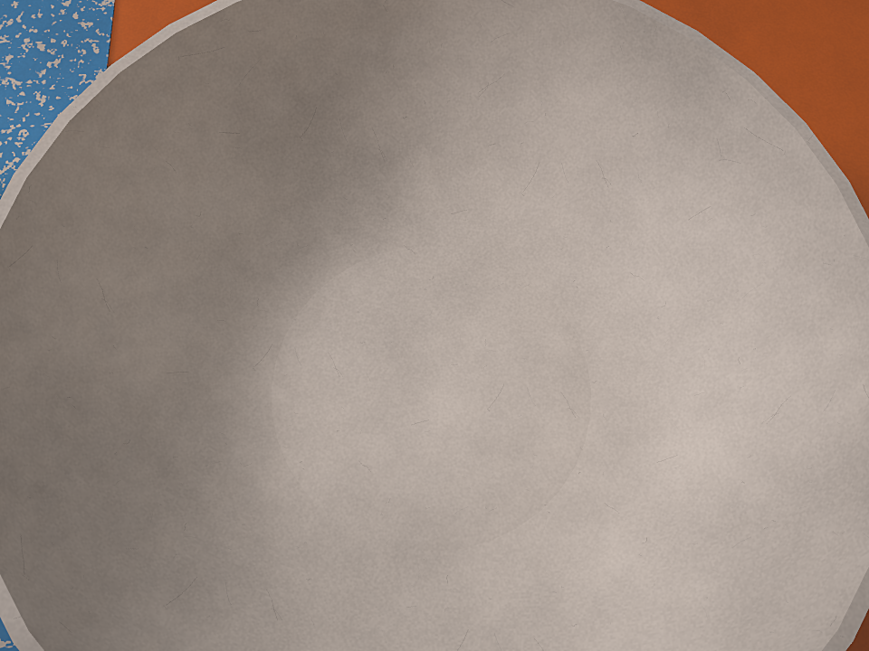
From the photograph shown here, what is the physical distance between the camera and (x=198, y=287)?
0.713 ft

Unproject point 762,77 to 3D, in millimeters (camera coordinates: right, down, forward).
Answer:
(97, -74, 260)

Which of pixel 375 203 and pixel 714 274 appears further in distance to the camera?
pixel 375 203

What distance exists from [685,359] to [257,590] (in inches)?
4.46

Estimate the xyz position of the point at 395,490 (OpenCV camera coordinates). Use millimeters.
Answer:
(-9, 39, 207)

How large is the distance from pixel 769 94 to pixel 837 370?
6.3cm

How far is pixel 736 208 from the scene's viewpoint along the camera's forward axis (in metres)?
0.209

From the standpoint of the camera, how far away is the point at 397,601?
196mm

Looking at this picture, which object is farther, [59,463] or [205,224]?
[205,224]

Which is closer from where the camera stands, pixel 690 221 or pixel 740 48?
pixel 690 221

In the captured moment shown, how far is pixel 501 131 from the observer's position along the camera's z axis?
230 mm

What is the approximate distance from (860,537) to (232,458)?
13.5cm

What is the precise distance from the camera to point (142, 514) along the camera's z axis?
18.9 centimetres

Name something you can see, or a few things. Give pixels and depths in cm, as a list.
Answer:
- bowl (433, 343): 22.1 cm

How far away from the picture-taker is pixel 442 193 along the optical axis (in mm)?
235

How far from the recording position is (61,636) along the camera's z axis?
6.12 inches

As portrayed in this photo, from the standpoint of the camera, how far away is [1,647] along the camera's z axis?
0.195 meters

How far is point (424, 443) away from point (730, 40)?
0.157 metres
